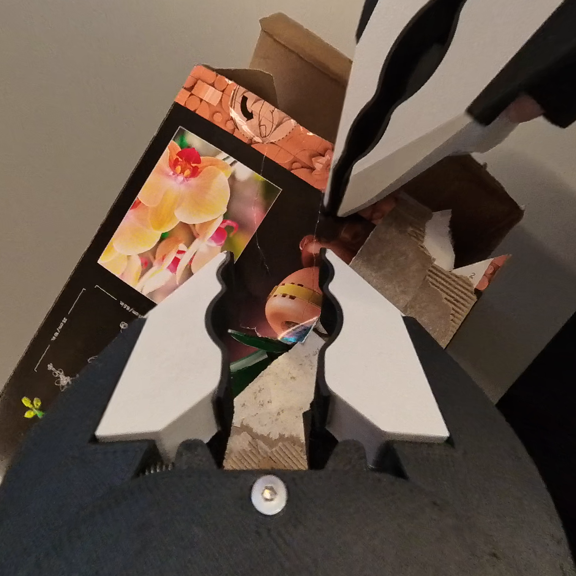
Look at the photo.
how far away is the point at [273, 110] from the camera in this shot
Report lengths in centimetres.
The point at [273, 110] sits about 15.5 centimetres away.
What's the distance to the point at [185, 376] from the camera position? Report lengths in centimetres.
I'd say 7.5 centimetres.
which of the point at [480, 367] and the point at [428, 13] does the camera see from farther away
Farther: the point at [480, 367]
How far away from the viewer does the point at [375, 85] sit? Report lengths in centimetres.
It's about 11.5 centimetres away.
